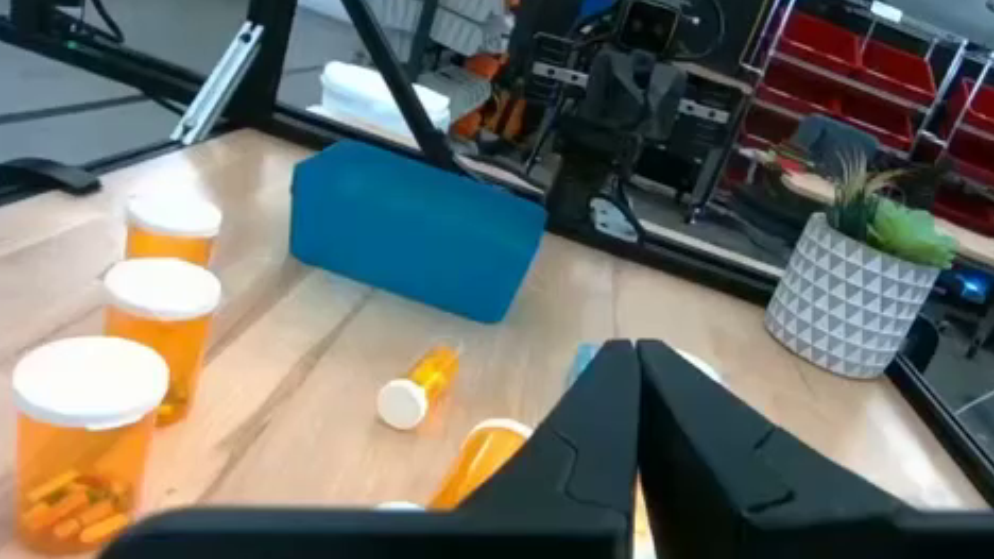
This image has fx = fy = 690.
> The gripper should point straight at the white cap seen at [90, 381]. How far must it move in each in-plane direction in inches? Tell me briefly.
Adjust 6.7 inches left and 2.7 inches down.
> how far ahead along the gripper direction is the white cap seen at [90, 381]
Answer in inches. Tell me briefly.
Roughly 4.1 inches ahead of the tips.
